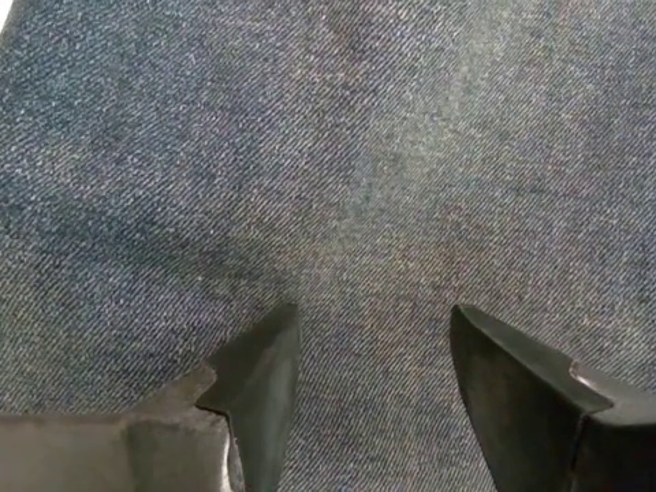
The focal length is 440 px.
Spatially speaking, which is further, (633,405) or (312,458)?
(312,458)

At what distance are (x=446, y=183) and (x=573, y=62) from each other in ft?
0.203

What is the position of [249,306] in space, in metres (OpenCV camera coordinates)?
(-0.021, 0.016, 0.119)

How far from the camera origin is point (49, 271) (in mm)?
110

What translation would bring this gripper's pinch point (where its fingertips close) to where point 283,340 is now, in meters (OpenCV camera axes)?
(-0.020, -0.001, -0.022)

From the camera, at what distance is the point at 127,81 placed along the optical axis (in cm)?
11.6

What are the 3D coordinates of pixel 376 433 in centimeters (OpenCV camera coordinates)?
(1.4, 5.2, 12.3)

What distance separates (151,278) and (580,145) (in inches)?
5.33

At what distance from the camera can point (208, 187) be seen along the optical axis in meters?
0.118

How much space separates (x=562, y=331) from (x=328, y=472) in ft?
0.266

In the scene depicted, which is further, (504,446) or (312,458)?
(312,458)

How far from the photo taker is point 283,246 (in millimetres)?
121

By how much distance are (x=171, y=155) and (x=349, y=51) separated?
0.059 meters

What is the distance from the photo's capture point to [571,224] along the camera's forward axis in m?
0.138

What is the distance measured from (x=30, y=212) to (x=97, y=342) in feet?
0.119

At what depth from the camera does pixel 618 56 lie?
0.146 m

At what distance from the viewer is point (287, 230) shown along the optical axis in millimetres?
122

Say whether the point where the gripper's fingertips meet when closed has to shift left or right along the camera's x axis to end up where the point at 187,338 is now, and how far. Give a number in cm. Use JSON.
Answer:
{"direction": "left", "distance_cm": 4.8}

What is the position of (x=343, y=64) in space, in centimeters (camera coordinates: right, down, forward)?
(0.5, -5.2, 12.8)

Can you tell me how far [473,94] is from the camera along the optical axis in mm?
135

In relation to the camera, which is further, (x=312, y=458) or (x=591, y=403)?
(x=312, y=458)

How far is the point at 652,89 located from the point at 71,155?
0.181 meters

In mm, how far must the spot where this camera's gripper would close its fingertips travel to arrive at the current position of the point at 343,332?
16

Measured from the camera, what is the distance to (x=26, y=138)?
0.362ft

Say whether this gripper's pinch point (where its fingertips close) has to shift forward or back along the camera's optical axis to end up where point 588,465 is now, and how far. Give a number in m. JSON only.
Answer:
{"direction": "back", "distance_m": 0.053}
